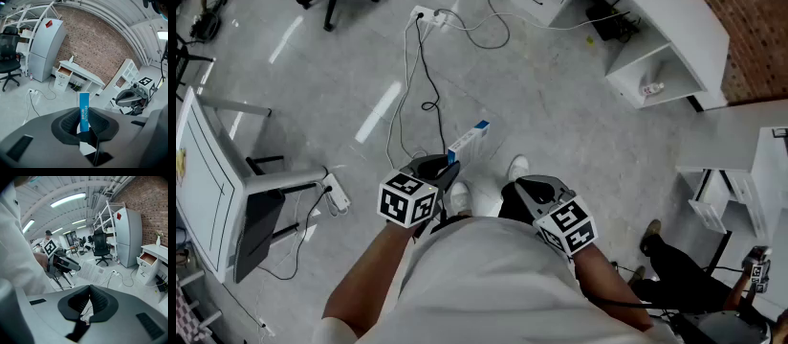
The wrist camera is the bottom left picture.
Of the spot at pixel (60, 223) and the spot at pixel (86, 222), which is a longer way from the camera?
The spot at pixel (86, 222).
Of the spot at pixel (90, 232) and the spot at pixel (112, 247), which is a longer way from the camera?
The spot at pixel (90, 232).
Of the spot at pixel (78, 256) and the spot at pixel (108, 262), which is a longer way from the camera?
The spot at pixel (78, 256).
Along the viewing direction, how far away is the spot at pixel (59, 238)?
4.80 meters.
